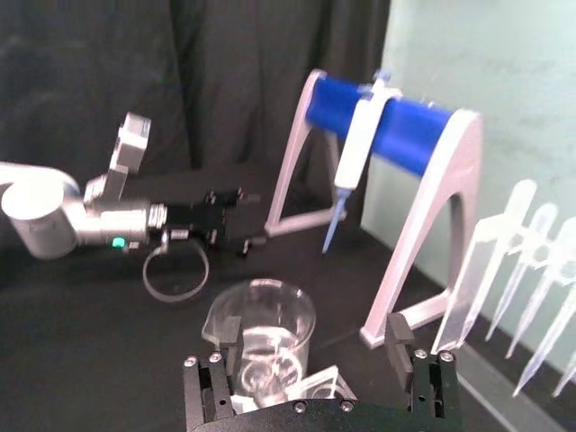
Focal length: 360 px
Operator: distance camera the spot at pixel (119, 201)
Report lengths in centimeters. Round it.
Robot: 43 centimeters
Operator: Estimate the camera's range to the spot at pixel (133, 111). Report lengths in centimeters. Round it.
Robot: 75 centimeters
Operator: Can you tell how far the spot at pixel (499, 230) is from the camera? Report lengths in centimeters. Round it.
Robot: 33 centimeters
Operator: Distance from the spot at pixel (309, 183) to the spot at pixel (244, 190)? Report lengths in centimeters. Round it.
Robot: 27 centimeters
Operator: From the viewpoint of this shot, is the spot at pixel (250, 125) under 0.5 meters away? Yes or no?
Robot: no
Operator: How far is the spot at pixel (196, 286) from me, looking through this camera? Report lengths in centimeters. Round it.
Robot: 52 centimeters
